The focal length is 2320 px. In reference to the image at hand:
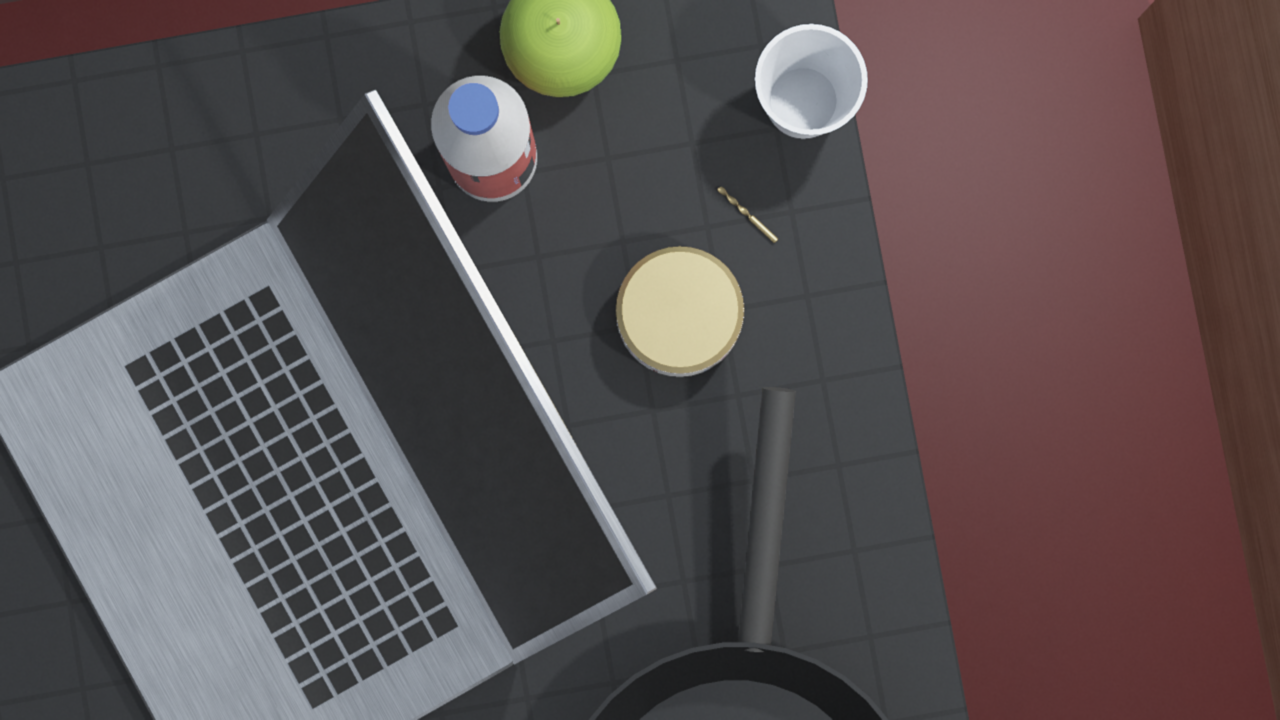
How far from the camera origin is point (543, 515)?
142.9 cm

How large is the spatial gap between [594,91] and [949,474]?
72.3cm

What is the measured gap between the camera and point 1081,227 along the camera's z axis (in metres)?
2.189

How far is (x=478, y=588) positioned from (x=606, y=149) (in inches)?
12.24

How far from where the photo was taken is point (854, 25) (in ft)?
7.236

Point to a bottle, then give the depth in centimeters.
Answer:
(485, 138), 143.1 centimeters

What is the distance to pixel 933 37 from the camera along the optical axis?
7.233 ft

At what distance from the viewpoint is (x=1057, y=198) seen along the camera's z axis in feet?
7.191

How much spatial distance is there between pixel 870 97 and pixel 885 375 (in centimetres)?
67.9

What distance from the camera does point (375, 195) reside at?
1.433 meters

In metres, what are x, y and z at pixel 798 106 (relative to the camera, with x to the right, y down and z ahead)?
(0.108, -0.173, 1.586)

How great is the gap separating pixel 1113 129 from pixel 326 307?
3.080 ft

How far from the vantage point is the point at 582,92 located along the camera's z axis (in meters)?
1.557

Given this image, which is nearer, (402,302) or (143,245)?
(402,302)

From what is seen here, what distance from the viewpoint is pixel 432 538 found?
1.554 meters

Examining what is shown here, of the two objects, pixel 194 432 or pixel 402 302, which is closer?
pixel 402 302

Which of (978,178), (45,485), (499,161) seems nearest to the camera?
(499,161)

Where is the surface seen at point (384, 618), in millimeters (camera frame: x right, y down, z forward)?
(-170, 172, 1549)
